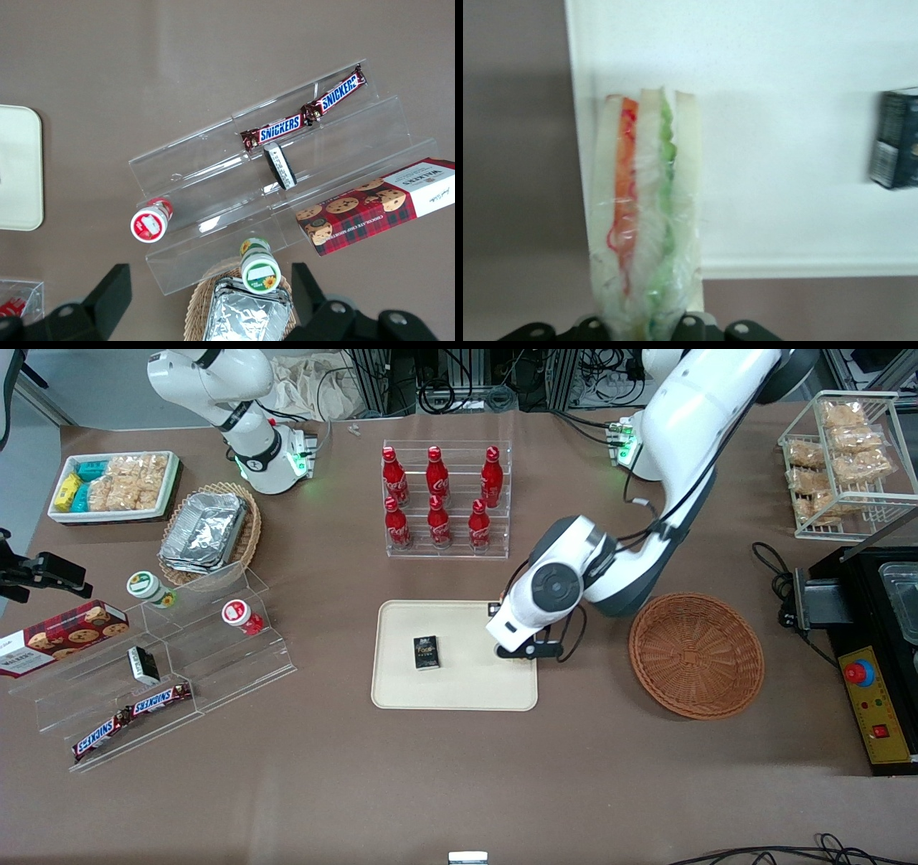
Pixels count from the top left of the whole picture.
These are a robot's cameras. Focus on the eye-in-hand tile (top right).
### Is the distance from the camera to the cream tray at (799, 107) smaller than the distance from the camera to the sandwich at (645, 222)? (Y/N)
N

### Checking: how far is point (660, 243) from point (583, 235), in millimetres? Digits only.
176

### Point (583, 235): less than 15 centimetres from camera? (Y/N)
N

